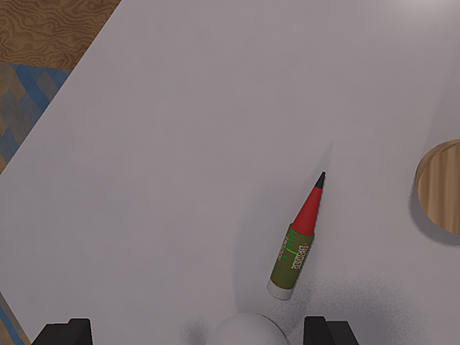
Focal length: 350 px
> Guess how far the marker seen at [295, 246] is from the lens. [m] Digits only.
0.216
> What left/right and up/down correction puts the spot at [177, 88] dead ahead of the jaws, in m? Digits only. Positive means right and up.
[-0.026, +0.080]
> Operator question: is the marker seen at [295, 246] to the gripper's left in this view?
no
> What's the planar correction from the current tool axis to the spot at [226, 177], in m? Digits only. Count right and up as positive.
[+0.009, +0.018]
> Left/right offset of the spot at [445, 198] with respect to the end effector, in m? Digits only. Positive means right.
+0.113
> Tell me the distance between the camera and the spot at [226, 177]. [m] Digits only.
0.247
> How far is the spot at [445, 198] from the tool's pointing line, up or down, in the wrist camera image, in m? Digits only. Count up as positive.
+0.030
